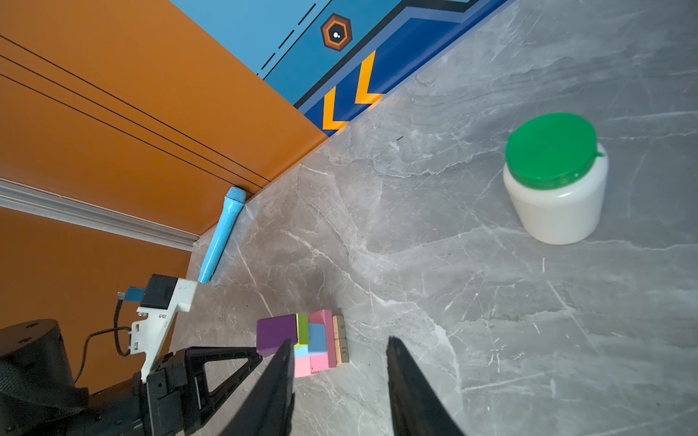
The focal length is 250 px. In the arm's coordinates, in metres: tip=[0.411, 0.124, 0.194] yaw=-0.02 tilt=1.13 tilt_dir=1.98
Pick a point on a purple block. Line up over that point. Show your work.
Purple block: at (277, 329)
Spot straight below the gripper: (475, 351)
Offset right in the image ~ -0.166 m
Offset up in the image ~ 0.021 m
Image right, in the arm's axes = (cos(yaw), sin(yaw)) = (cos(-0.02), sin(-0.02)) = (1.000, -0.020)
Image up, in the arm's axes = (-sin(yaw), cos(yaw)) = (0.020, 1.000)
Move = offset right * image right + offset up * image up = -0.166 * (1.000, -0.020) + 0.021 * (0.020, 1.000) = (-0.166, 0.024) m
Goal = tip + move = (0.411, 0.124) + (-0.166, 0.024) = (0.245, 0.148) m
Distance to move = sqrt((-0.166)**2 + 0.024**2) = 0.168 m
Lined up already (within 0.02 m)? 0.168 >= 0.02, so no
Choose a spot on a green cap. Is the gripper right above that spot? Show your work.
Green cap: at (551, 153)
Spot straight below the gripper: (475, 351)
Offset right in the image ~ 0.090 m
Offset up in the image ~ 0.089 m
Image right, in the arm's axes = (cos(yaw), sin(yaw)) = (cos(-0.02), sin(-0.02)) = (1.000, -0.020)
Image up, in the arm's axes = (-sin(yaw), cos(yaw)) = (0.020, 1.000)
Move = offset right * image right + offset up * image up = 0.090 * (1.000, -0.020) + 0.089 * (0.020, 1.000) = (0.092, 0.087) m
Goal = tip + move = (0.411, 0.124) + (0.092, 0.087) = (0.503, 0.211) m
Distance to move = sqrt(0.092**2 + 0.087**2) = 0.127 m
Lined up (within 0.02 m)? 0.127 >= 0.02, so no
